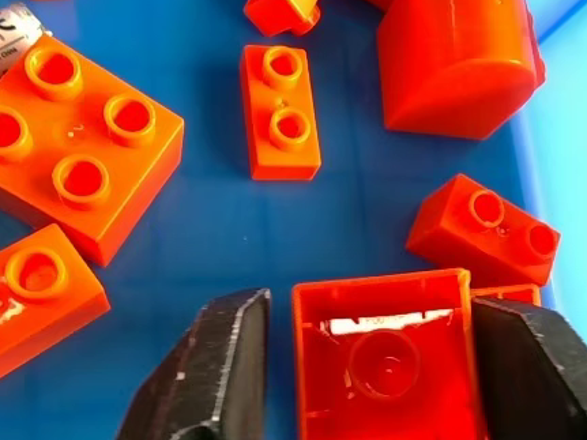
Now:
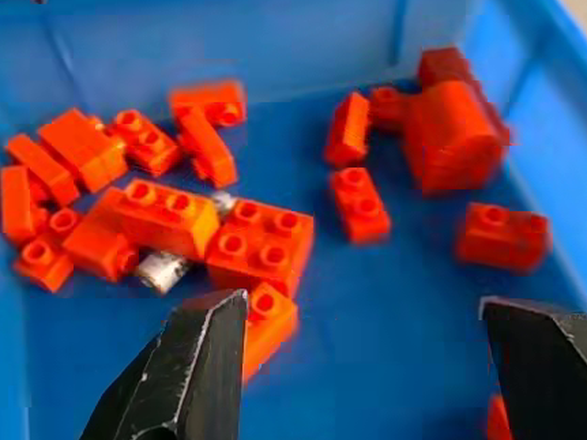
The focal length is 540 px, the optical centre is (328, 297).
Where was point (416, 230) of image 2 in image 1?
[359, 186]
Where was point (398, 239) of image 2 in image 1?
[328, 192]
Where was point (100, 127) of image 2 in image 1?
out of view
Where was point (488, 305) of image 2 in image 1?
on the gripper
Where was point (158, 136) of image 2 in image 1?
out of view
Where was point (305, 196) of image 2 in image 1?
[191, 71]
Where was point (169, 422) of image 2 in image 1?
on the gripper
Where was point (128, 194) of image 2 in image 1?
out of view
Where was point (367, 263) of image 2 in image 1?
[264, 222]
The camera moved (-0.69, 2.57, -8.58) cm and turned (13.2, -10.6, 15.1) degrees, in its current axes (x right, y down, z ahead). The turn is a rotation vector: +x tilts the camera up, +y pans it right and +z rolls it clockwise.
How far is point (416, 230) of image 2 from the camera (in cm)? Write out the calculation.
Match in image 1: (359, 186)
Lens distortion: small
Corrected for the turn = (359, 186) rotated by (-13.2, 10.6, -15.1) degrees = (445, 292)
Shift in y = 292 - 230 = 62 px
Pixels from centre = 292 - 297 = -5 px
Depth = (focal length × move down - pixels from centre × move ahead) / shift = (540 × 2.57 - (-5) × (-8.58)) / 62 = (1387.8 - 42.9) / 62 = 1344.9 / 62 = 21.7 cm
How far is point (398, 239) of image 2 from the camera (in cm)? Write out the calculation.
Match in image 1: (328, 192)
Lens distortion: small
Corrected for the turn = (328, 192) rotated by (-13.2, 10.6, -15.1) degrees = (416, 306)
Shift in y = 306 - 239 = 67 px
Pixels from centre = 306 - 297 = 9 px
Depth = (focal length × move down - pixels from centre × move ahead) / shift = (540 × 2.57 - 9 × (-8.58)) / 67 = (1387.8 - (-77.22)) / 67 = 1465.02 / 67 = 21.9 cm
